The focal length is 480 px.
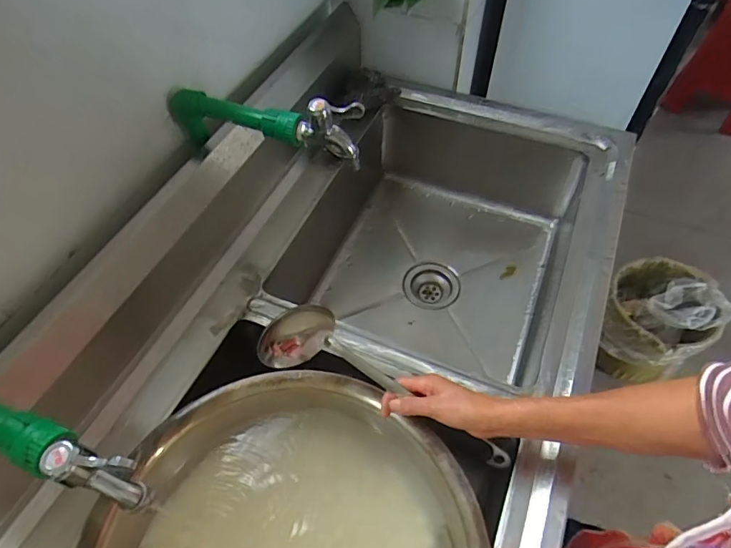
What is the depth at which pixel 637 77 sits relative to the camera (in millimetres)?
1025

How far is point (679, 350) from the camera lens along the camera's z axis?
1.127 metres

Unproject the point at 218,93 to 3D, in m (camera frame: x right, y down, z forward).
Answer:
(-0.299, -0.367, 0.977)

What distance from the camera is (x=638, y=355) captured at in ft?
3.780

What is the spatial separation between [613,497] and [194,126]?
1.155 meters

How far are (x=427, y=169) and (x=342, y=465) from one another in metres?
0.638

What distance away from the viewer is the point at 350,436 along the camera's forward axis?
1.932 feet

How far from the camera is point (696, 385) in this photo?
41.3 cm

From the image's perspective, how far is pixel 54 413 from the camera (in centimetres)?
60.6

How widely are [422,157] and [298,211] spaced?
13.36 inches

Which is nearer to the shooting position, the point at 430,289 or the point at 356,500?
the point at 356,500

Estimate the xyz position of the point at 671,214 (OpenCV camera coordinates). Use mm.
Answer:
(1065, -207, 1640)

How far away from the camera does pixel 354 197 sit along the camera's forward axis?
105.0 centimetres

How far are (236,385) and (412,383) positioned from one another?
21.5 centimetres

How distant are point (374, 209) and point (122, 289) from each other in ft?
1.653

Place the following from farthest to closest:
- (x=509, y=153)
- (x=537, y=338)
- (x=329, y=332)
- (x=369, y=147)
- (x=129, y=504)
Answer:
(x=369, y=147) > (x=509, y=153) > (x=537, y=338) > (x=329, y=332) > (x=129, y=504)

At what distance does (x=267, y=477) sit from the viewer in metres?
0.568

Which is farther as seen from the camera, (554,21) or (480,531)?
(554,21)

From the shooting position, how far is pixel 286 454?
23.12 inches

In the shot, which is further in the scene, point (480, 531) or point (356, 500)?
point (356, 500)

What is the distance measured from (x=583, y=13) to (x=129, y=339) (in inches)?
34.01

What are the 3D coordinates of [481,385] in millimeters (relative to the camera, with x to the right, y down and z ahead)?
(144, 139, 584)

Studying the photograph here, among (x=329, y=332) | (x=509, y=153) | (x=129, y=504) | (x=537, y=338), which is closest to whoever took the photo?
(x=129, y=504)
